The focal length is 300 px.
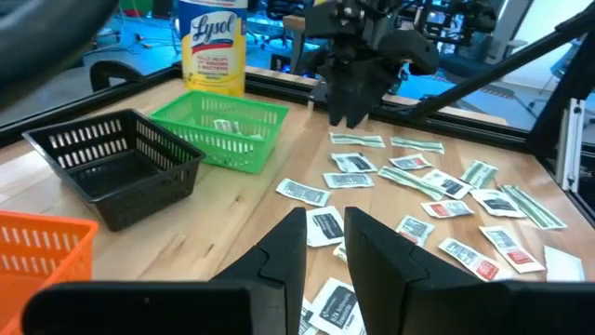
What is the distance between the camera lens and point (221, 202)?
33.5cm

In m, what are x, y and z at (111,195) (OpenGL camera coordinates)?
(-0.156, -0.021, -0.247)

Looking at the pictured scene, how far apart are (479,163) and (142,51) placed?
4044mm

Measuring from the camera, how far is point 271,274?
0.06m

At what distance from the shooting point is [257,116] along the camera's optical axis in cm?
45.3

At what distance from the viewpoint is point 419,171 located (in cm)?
44.1

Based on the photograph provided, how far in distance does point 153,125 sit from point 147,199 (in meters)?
0.11

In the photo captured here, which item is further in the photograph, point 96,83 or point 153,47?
point 153,47

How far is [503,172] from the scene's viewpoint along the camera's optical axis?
1.553 feet

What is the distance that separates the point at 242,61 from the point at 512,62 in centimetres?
45.5

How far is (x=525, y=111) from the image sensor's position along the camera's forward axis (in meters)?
3.40

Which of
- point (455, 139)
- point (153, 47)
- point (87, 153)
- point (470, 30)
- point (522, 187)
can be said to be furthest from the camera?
point (153, 47)

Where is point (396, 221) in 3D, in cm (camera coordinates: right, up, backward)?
(11.0, -5.8, -34.1)

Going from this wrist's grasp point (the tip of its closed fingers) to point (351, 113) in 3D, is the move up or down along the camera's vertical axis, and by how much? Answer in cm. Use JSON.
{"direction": "up", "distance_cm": 8.8}

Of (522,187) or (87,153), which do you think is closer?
(87,153)

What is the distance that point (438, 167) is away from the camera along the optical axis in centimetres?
46.2

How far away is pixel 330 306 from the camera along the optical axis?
0.24m

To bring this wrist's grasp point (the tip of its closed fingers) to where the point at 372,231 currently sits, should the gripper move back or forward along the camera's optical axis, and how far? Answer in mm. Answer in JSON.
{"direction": "back", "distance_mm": 26}

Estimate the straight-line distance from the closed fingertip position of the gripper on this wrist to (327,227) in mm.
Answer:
214

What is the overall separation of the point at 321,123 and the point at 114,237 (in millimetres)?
376

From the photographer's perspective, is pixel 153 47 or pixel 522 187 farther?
pixel 153 47

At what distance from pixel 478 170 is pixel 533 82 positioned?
485.6cm

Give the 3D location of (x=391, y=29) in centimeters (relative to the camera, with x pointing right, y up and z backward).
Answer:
(9.9, 15.1, -32.1)

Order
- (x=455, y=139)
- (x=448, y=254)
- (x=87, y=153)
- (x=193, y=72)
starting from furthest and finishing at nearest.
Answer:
(x=455, y=139), (x=193, y=72), (x=87, y=153), (x=448, y=254)

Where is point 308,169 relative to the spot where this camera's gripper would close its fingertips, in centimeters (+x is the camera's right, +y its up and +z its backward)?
(0.2, 2.0, -30.3)

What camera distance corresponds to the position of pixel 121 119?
375 mm

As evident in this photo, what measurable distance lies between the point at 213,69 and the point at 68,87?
2896mm
